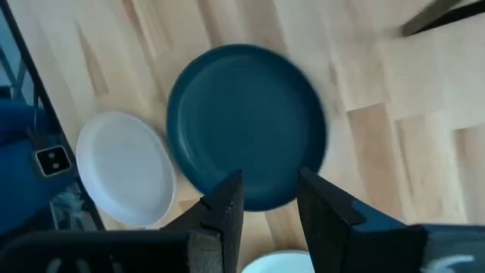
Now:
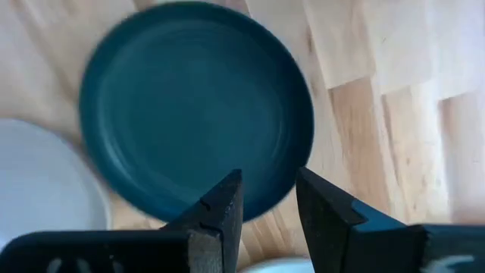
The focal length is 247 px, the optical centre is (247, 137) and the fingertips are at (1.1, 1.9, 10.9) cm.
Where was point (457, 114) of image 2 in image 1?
[471, 144]
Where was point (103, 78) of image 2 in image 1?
[184, 92]
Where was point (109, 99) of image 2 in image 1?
[186, 106]
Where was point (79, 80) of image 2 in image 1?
[170, 92]
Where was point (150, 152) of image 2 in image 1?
[209, 147]
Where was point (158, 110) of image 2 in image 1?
[217, 117]
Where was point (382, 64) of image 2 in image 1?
[396, 95]
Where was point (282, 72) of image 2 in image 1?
[302, 96]
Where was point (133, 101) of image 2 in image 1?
[201, 110]
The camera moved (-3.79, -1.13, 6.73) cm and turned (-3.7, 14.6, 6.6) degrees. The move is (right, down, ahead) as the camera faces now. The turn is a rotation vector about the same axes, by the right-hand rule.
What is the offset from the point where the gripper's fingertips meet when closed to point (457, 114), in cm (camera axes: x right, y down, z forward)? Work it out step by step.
Same point in image 1: (471, 144)
Lens distortion: small
Without the rotation = (471, 144) rotated by (3.7, -14.6, -6.6) degrees = (375, 110)
Disparity in x = 375 − 457 = -82 px
Pixels from centre = 375 − 247 = 128 px
Depth = (focal length × move right − pixels from centre × move ahead) / disparity = (247 × (-3.79) − 128 × 6.73) / (-82) = (-936.13 − 861.44) / (-82) = -1797.57 / (-82) = 21.9 cm
Right of the camera ≈ 18.8 cm
Down from the camera ≈ -2.0 cm
Offset = (right, down, depth) − fingertips = (18.8, -2.0, 21.9) − (1.1, 1.9, 10.9) = (17.7, -3.9, 11.0) cm
Between the fingers? no
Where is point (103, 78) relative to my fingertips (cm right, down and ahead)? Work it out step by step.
Same point in image 1: (184, 92)
Lens distortion: small
Without the rotation = (184, 92) rotated by (3.7, -14.6, -6.6) degrees = (103, 82)
Disparity in y = 82 − 78 = 4 px, too small to triangulate
Depth ≈ 20.4 cm
Right of the camera = (x − centre x) × depth / focal length = (103 − 247) × 20.4 / 247 = -11.9 cm
Down from the camera = (y − centre y) × depth / focal length = (78 − 137) × 20.4 / 247 = -4.9 cm
Offset = (right, down, depth) − fingertips = (-11.9, -4.9, 20.4) − (1.1, 1.9, 10.9) = (-13.0, -6.8, 9.5) cm
Between the fingers? no
